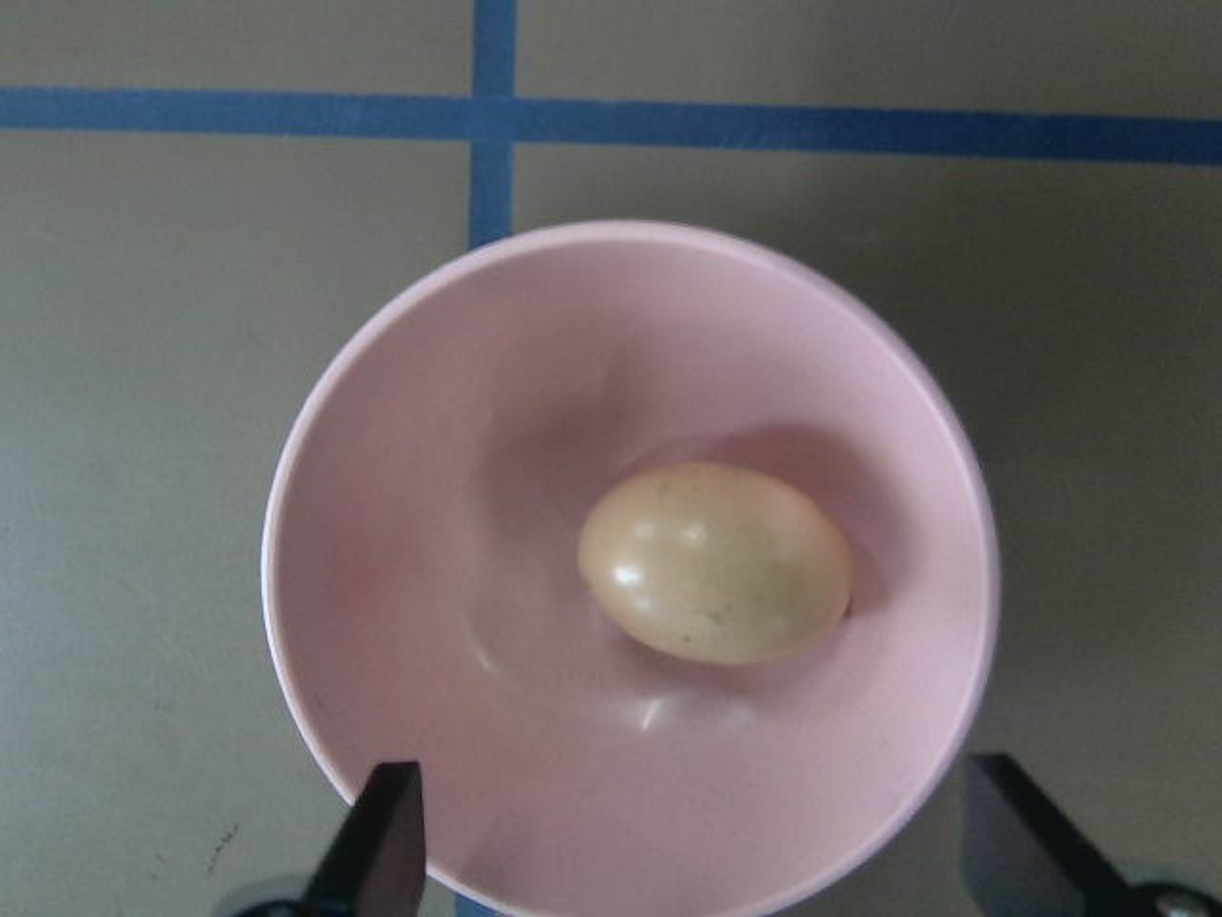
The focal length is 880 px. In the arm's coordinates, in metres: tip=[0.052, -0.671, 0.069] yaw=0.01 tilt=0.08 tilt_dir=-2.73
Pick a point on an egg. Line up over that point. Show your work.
Egg: at (715, 562)
Going straight down, the gripper lands at: (683, 669)
Error right in the image ≈ 0.006 m
Error up in the image ≈ 0.035 m
Image right, in the arm's axes = (cos(yaw), sin(yaw)) = (cos(0.01), sin(0.01)) = (1.000, 0.010)
Image up, in the arm's axes = (-sin(yaw), cos(yaw)) = (-0.010, 1.000)
Move = error right * image right + error up * image up = 0.006 * (1.000, 0.010) + 0.035 * (-0.010, 1.000) = (0.006, 0.035) m
Target = tip + move = (0.052, -0.671) + (0.006, 0.035) = (0.058, -0.636) m
Distance to move = sqrt(0.006^2 + 0.035^2) = 0.036 m
Lined up already (within 0.02 m)? 0.036 >= 0.02, so no
